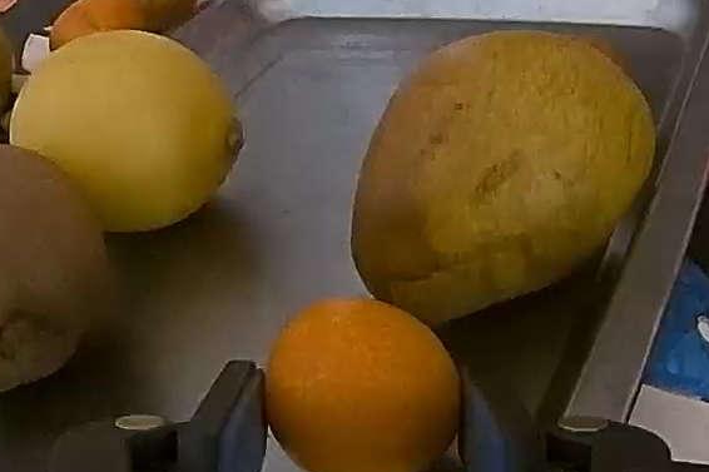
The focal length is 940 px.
**How wide do my fingers need to spread to hold the orange, in cm?**
Roughly 3.1 cm.

**Straight-line distance, the mango at x=502, y=167 to the orange at x=361, y=391, in cm?**
Roughly 5.8 cm.

**Is the mango farther from the camera than the orange, or is it the other way around?**
The mango.

